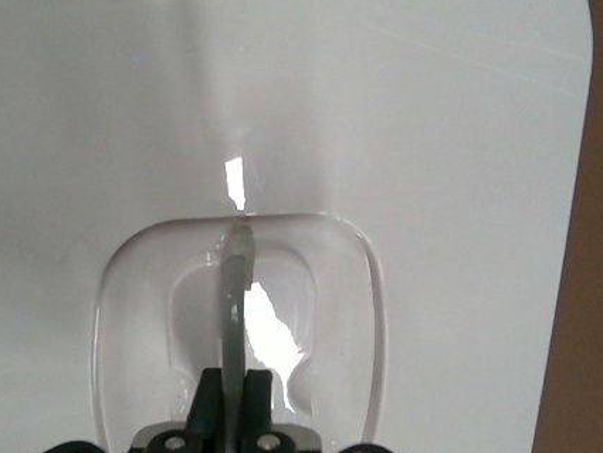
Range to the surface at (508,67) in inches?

about 6.5 inches

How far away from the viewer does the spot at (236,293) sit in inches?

about 6.3 inches

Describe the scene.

A clear, rounded-square item lies on a glossy pale surface, with bright reflections on both. Dark gripper parts with metal screws come in from the bottom edge, and a thin greyish piece extends up from them over the clear item. A brown area shows along the right side.

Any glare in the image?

Yes, there are bright white reflections near the middle and lower part of the photo.

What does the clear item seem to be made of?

It looks like clear, shiny plastic.

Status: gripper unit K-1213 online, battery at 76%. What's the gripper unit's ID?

The gripper unit's ID is K-1213.

